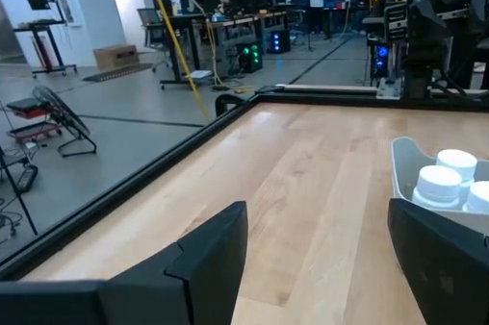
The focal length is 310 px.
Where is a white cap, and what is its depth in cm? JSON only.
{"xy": [456, 160], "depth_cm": 30.4}
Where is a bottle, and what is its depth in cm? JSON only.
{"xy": [440, 180], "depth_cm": 27.7}
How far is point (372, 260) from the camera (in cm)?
29.7
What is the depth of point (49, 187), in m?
2.20
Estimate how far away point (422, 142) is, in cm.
51.8
